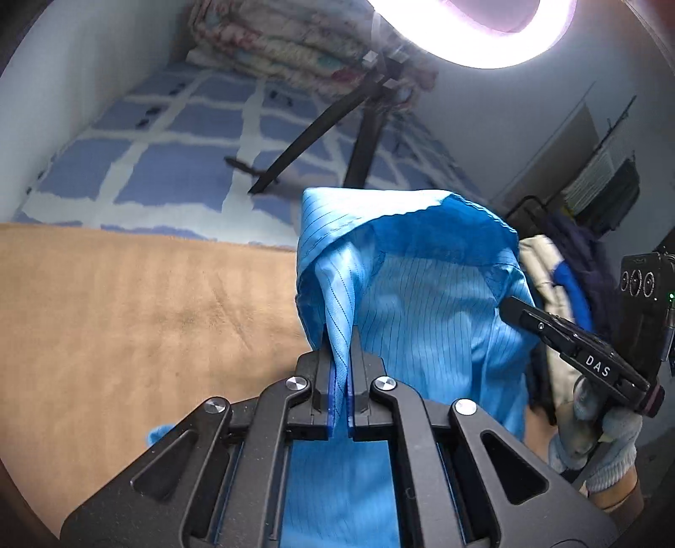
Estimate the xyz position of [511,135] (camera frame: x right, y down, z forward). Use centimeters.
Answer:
(123.0, -94.7, 134.1)

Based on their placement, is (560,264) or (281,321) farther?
(560,264)

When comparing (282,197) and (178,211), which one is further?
(282,197)

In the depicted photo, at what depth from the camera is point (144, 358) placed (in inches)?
4.57

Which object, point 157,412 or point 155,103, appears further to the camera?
point 155,103

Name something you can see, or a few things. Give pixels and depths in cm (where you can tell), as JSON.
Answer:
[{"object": "tan blanket", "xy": [127, 316], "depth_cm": 12.3}, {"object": "blue garment", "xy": [421, 304]}, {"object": "bed", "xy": [127, 295], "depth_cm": 12.9}]

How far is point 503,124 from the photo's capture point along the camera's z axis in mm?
1271

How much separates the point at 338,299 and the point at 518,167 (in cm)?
225.4

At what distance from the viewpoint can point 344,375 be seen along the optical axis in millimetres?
90

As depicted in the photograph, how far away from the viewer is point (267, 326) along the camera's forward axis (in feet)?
0.55

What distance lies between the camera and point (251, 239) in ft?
0.69

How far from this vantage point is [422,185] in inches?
18.80

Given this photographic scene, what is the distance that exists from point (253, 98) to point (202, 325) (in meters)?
0.44

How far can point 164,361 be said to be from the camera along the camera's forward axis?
122mm

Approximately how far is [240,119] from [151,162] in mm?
173

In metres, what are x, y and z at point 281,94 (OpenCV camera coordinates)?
(-0.113, -0.380, 0.464)

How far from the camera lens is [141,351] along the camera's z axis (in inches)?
4.61

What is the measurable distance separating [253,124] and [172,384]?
0.36 meters
